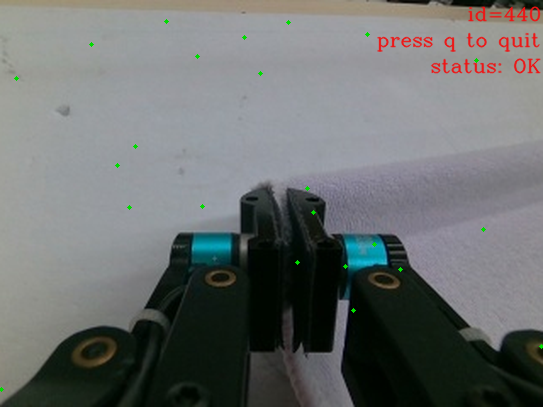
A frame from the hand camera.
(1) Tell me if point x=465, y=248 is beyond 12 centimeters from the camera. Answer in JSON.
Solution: {"answer": true}
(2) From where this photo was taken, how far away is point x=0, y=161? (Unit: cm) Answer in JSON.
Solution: {"answer_cm": 12.6}
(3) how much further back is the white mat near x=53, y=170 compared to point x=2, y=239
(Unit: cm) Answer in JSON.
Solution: {"answer_cm": 2.1}
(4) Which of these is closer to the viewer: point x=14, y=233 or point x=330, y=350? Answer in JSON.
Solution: {"answer": "point x=330, y=350"}
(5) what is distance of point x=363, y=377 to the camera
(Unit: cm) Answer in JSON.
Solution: {"answer_cm": 7.2}
